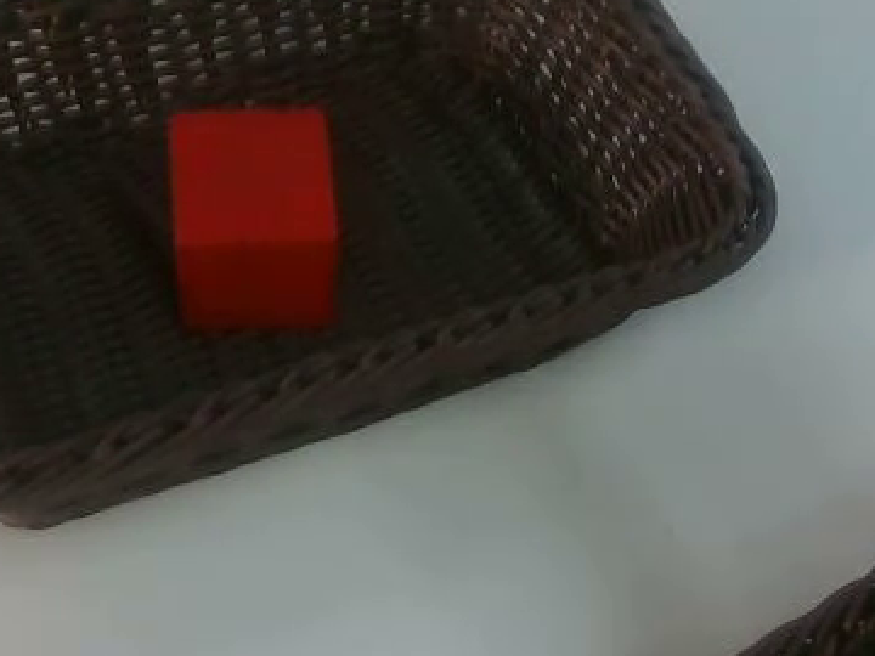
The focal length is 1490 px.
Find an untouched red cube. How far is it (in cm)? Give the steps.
Location: (251, 171)
Edges: (251, 110), (257, 326)
Size in the image = √((257 − 251)² + (326 − 110)²) = 216 px
Actual size ≈ 6.8 cm
Depth = focal length × actual size ÷ size in the image = 1490 × 6.8 ÷ 216 = 46.9 cm
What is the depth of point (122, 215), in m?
0.515
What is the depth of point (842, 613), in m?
0.400
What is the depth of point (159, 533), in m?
0.473
